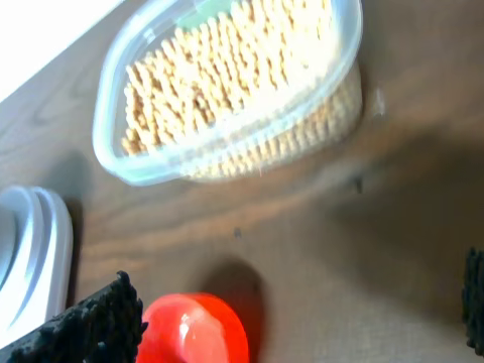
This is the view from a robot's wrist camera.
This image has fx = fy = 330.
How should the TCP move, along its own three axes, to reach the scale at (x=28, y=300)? left 21.2 centimeters / down 12.7 centimeters / forward 12.5 centimeters
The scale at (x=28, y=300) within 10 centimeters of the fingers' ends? nope
